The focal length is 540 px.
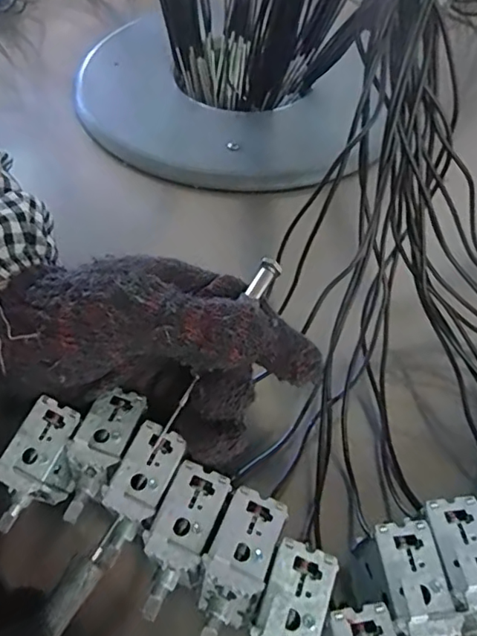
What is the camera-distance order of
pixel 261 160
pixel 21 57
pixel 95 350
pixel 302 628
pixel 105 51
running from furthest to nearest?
1. pixel 21 57
2. pixel 105 51
3. pixel 261 160
4. pixel 95 350
5. pixel 302 628

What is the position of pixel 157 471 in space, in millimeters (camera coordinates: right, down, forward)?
(-33, 63, 223)

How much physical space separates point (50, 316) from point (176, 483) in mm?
85

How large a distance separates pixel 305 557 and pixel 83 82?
1.470 feet

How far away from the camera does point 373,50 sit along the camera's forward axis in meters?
0.240

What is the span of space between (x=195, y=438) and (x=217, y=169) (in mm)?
254

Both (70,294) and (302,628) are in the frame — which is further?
(70,294)

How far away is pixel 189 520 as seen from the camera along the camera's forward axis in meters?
0.213

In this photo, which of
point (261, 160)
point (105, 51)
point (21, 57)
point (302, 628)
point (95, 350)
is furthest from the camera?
point (21, 57)

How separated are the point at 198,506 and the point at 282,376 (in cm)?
6.4

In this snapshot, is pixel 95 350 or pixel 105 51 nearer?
pixel 95 350

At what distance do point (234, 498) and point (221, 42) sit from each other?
0.465 metres

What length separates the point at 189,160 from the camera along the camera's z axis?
0.424m

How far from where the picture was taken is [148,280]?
8.98 inches

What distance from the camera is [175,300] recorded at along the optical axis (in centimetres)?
22.3

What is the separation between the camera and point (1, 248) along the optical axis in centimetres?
25.3

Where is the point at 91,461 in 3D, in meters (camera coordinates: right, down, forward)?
(-0.060, 0.058, 0.221)

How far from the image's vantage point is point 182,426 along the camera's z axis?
0.757ft

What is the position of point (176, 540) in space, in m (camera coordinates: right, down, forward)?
(-0.024, 0.084, 0.209)

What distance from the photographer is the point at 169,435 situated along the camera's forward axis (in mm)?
231

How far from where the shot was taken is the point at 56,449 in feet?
0.750

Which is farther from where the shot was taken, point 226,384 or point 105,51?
point 105,51
